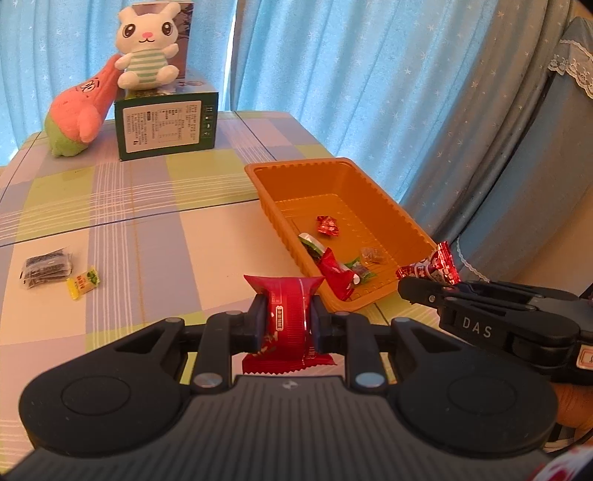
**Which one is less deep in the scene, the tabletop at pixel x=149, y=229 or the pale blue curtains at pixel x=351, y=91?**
The tabletop sits closer.

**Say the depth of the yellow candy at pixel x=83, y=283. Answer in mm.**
That's 265 millimetres.

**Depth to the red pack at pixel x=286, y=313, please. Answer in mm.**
Its depth is about 134 millimetres.

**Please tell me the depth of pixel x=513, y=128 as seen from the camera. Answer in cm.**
That's 83.6 centimetres.

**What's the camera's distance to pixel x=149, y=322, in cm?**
Roughly 27.2 centimetres.

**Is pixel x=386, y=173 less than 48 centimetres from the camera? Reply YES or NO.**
NO

